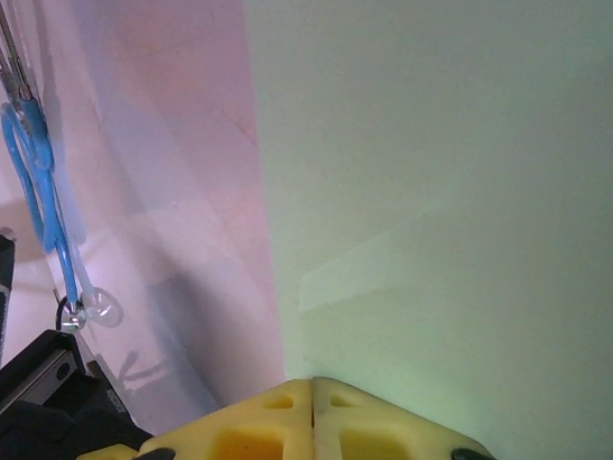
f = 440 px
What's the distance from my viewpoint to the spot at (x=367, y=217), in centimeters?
6.8 cm or so.
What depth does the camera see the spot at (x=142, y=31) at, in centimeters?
About 11.6 cm from the camera.
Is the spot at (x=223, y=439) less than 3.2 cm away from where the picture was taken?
no
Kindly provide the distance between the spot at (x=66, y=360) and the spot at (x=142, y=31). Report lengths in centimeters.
They're about 11.8 cm apart.
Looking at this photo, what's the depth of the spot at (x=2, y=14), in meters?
Approximately 0.254 m.
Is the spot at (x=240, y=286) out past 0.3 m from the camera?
no
